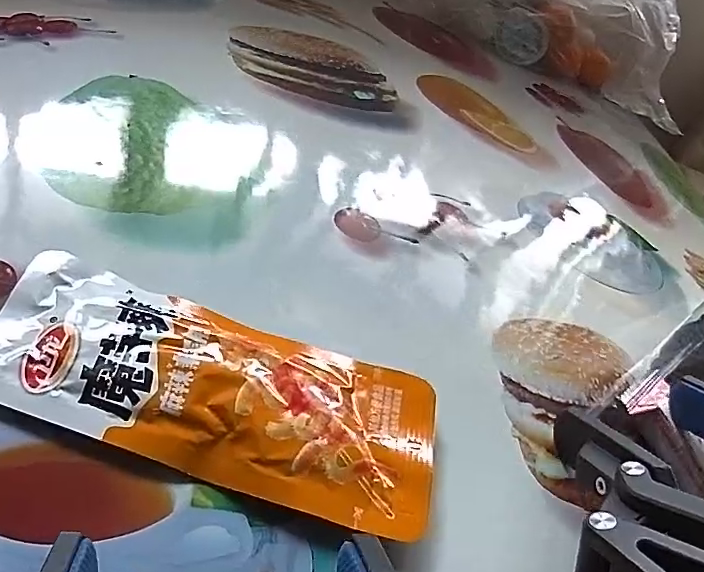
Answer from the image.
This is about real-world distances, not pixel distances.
Q1. Distance of pixel (x=592, y=40) relative to pixel (x=558, y=152)? No need to be exact.
A1. 18 cm.

Q2. Tell me how far into the scene pixel (x=398, y=482) sits, measured from the camera. No need to be exact.
A2. 15 cm.

Q3. I'd like the distance from the camera to pixel (x=210, y=110). No need to be exact.
A3. 25 cm.

Q4. At what distance from the camera does pixel (x=1, y=424) appear? No need to be exact.
A4. 12 cm.

Q5. Could you work out the distance between pixel (x=398, y=482) and pixel (x=210, y=110)? No need to be exact.
A5. 17 cm.

Q6. Does pixel (x=142, y=186) lie farther from the camera than pixel (x=558, y=152)? Yes or no?
A6. No.

Q7. Quick check: how far is pixel (x=1, y=424) from pixel (x=142, y=186)? No need to be exact.
A7. 10 cm.

Q8. Of pixel (x=592, y=40) and pixel (x=482, y=213), which sits deeper in the scene?
A8. Pixel (x=592, y=40).

